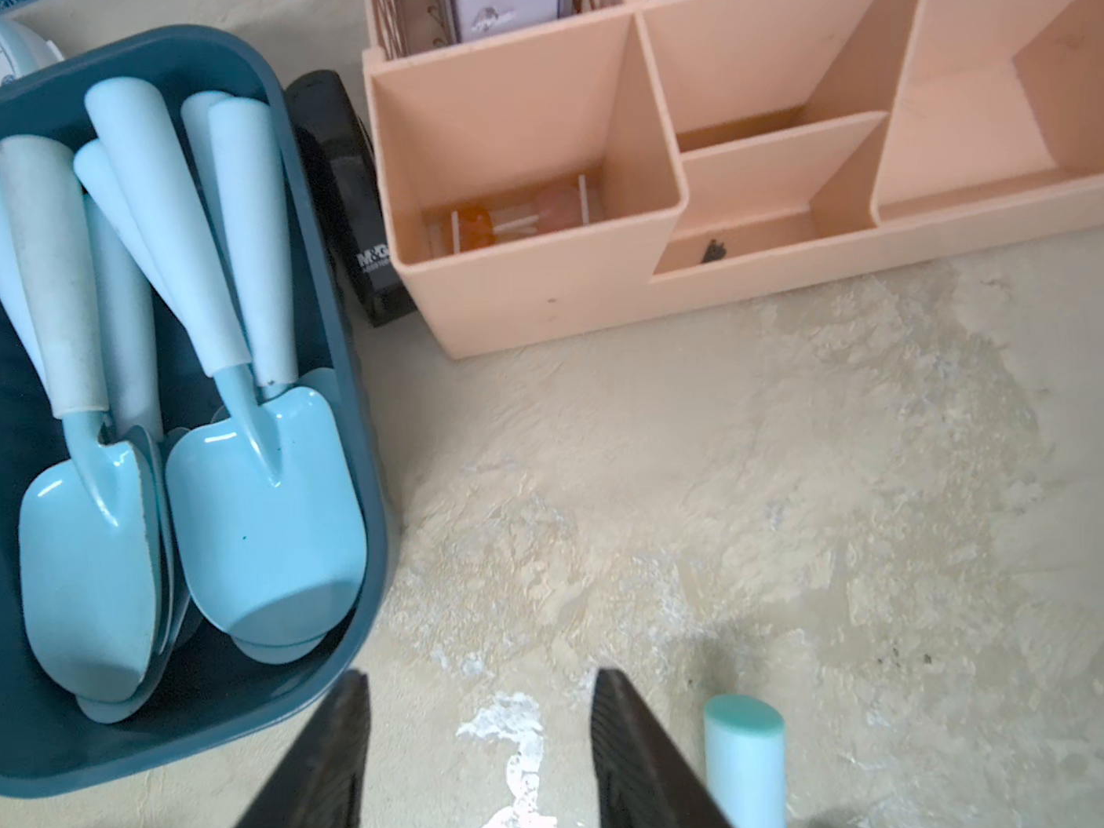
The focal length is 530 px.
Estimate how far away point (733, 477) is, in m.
0.221
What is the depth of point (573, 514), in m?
0.225
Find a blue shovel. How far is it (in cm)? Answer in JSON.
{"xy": [266, 512], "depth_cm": 21.0}
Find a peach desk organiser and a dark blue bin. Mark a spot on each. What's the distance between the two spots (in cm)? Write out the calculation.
Peach desk organiser: at (873, 107), depth ≈ 17.6 cm
Dark blue bin: at (10, 732), depth ≈ 17.9 cm
Offset across the image ≈ 35.1 cm
Depth offset = 17.9 − 17.6 = 0.3 cm
Straight-line distance = √(offset across the image² + depth offset²) = √(35.1² + 0.3²) = 35.1 cm
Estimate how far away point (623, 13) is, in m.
0.157
